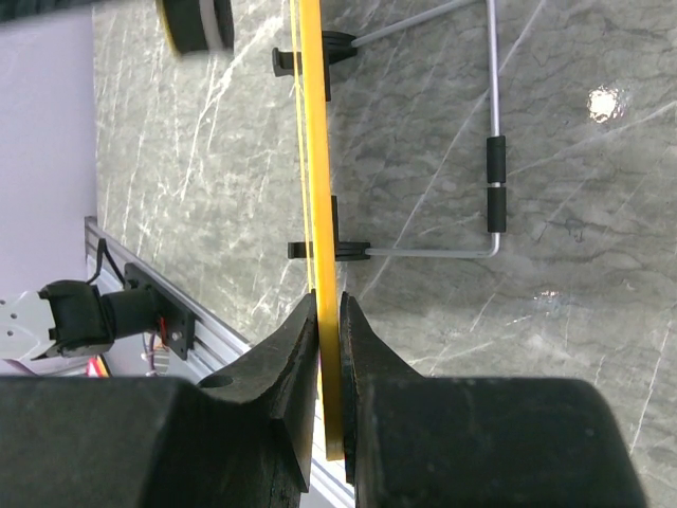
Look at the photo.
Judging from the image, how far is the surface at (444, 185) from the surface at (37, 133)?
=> distance from the surface at (444, 185) to the surface at (37, 133) is roughly 0.693 m
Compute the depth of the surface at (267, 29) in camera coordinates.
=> Along the camera's viewing axis, the surface at (267, 29) is 0.363 m out.
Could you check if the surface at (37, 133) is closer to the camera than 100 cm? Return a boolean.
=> true
